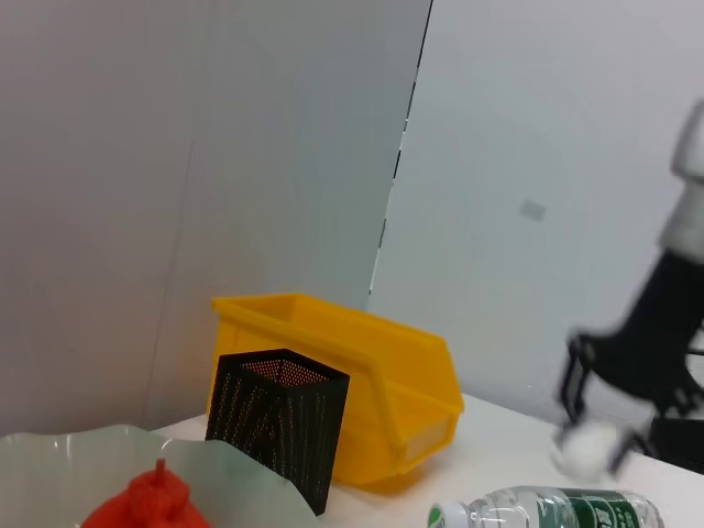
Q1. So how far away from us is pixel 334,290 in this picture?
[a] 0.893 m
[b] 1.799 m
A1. a

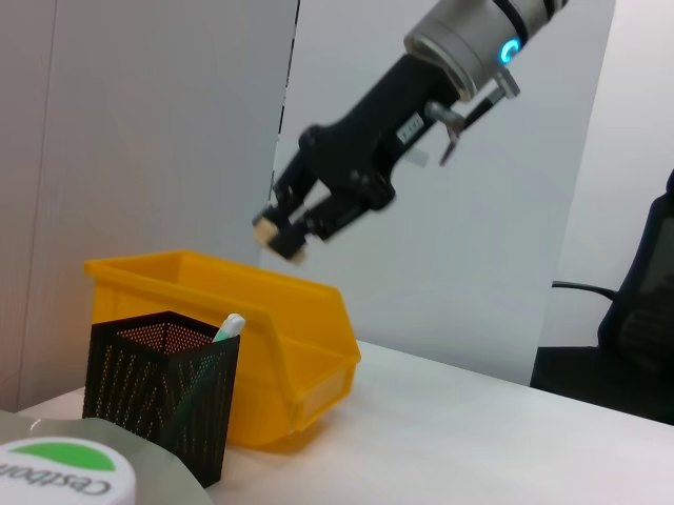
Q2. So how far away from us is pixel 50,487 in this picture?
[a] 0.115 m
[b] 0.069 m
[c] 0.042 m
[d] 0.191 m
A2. a

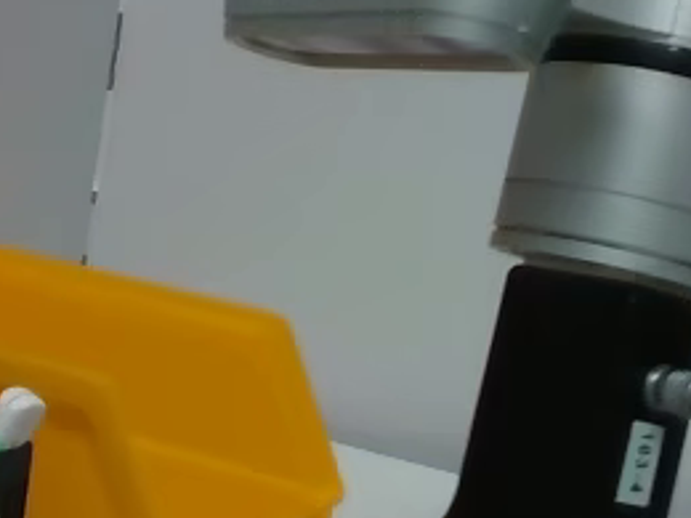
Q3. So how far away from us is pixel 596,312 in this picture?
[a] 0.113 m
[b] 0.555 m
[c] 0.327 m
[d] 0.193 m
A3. c

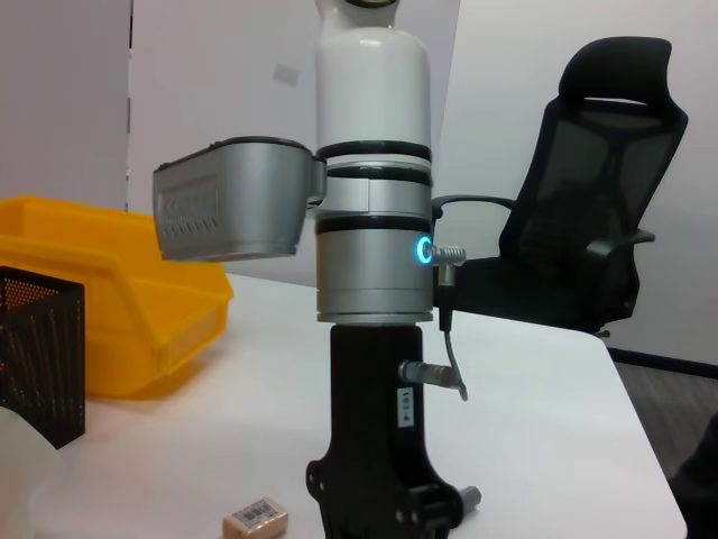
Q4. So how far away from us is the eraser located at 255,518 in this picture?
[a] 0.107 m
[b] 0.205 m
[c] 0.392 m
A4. c

